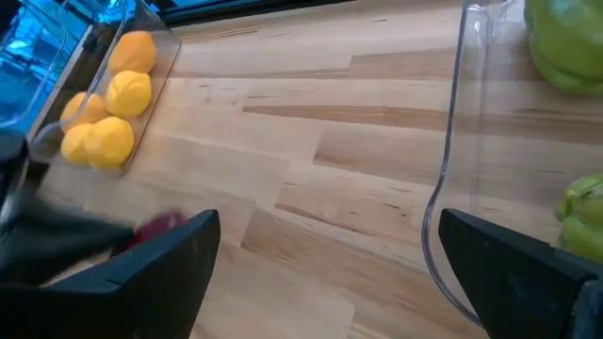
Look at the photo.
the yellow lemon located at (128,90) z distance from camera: 41 cm
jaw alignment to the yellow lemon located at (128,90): left 25 cm; up 1 cm
